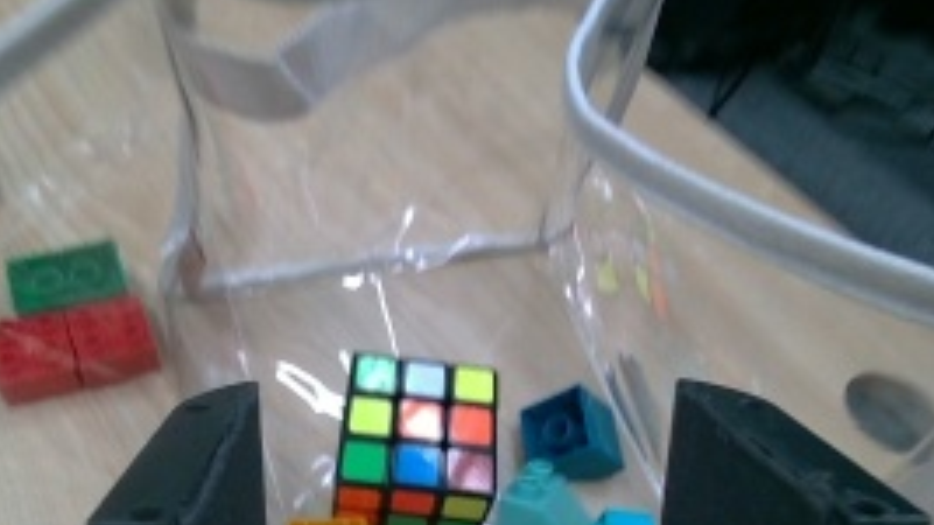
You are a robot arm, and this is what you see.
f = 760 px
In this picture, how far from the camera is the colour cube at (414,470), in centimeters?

26.4 cm

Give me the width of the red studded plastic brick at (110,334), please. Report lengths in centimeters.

3.1 cm

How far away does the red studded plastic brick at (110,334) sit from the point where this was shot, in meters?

0.325 m

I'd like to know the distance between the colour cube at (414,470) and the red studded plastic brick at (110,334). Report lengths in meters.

0.152 m

